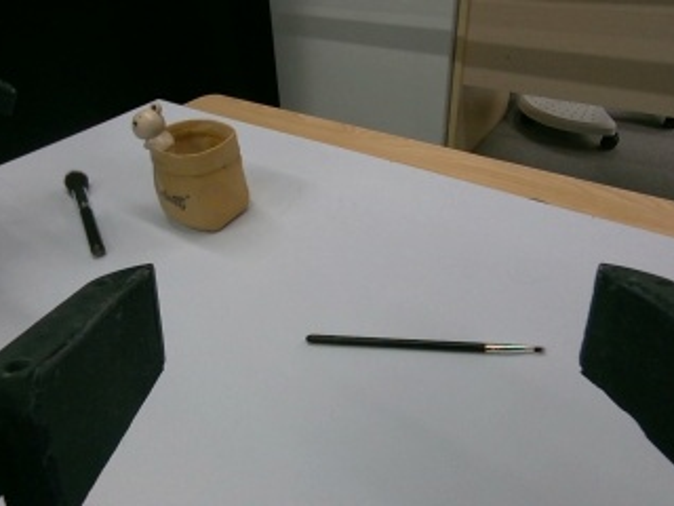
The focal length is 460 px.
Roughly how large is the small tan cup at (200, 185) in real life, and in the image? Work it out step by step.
Physical span: about 10.4 cm
Edges: (187, 120), (210, 230)
Span in pixels = sqrt((210 - 187)^2 + (230 - 120)^2) = 112 px
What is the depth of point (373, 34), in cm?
150.6
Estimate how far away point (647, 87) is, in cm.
120.5
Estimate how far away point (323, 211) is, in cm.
42.5
